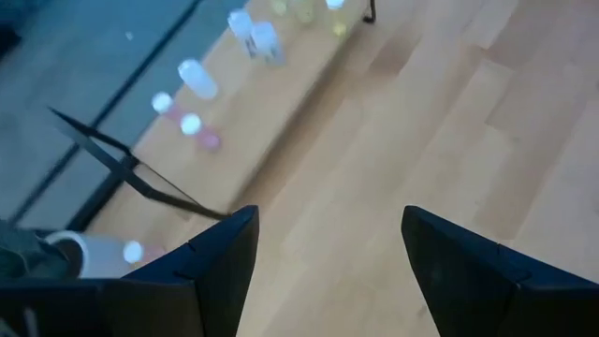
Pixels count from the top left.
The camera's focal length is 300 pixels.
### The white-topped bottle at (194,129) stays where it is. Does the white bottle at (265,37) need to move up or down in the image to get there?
down

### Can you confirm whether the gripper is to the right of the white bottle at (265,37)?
yes

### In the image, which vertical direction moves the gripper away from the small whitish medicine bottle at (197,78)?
down

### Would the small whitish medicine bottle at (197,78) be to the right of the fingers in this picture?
no

